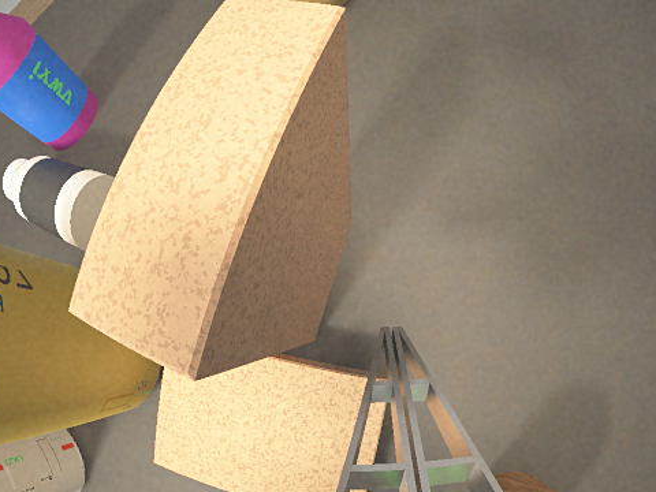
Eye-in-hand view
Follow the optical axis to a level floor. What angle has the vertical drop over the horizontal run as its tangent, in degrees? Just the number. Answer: 76
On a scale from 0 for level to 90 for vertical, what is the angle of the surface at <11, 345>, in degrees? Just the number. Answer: 90
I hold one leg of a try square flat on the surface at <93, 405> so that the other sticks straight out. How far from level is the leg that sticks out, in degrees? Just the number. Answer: 0
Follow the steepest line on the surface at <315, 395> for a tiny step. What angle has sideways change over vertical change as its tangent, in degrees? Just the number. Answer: 90
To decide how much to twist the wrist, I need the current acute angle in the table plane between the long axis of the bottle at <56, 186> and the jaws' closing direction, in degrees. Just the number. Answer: 17
